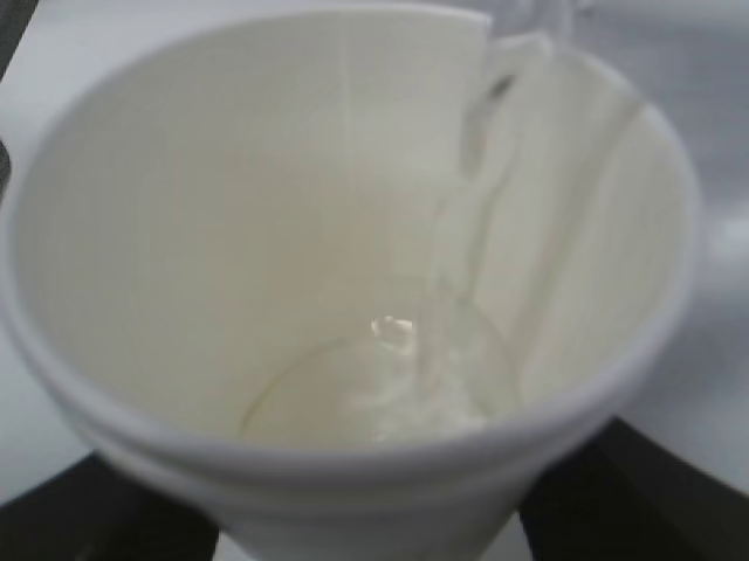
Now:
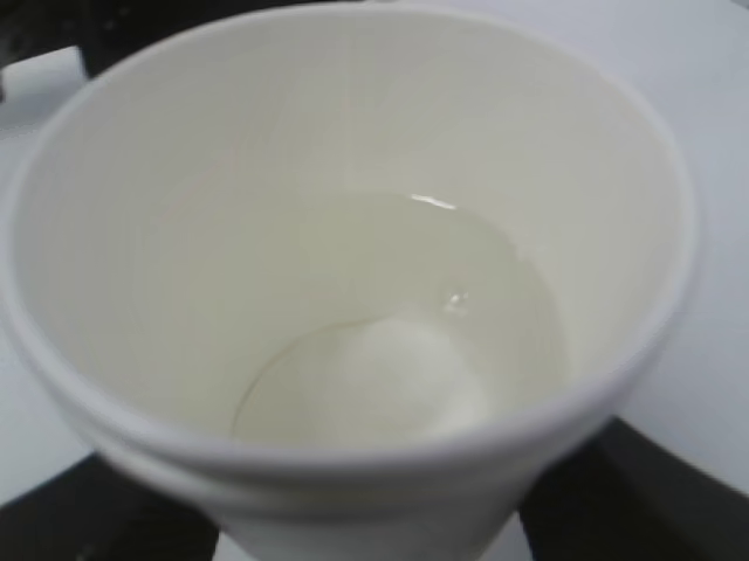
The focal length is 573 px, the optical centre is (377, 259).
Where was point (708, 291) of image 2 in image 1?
out of view
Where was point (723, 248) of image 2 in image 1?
out of view
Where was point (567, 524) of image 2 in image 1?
on the gripper
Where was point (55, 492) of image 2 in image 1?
on the gripper
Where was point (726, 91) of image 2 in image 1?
out of view
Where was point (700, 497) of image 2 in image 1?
on the gripper
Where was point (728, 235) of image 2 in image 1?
out of view
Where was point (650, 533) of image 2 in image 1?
on the gripper
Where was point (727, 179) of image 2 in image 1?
out of view
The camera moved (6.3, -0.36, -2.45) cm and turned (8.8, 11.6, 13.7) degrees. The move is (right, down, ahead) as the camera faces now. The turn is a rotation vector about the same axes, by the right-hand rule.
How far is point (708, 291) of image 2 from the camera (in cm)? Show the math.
Match in image 1: out of view, so can't triangulate
Depth: about 22.5 cm
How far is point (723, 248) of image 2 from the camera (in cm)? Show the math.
Match in image 1: out of view, so can't triangulate
Depth: about 24.1 cm
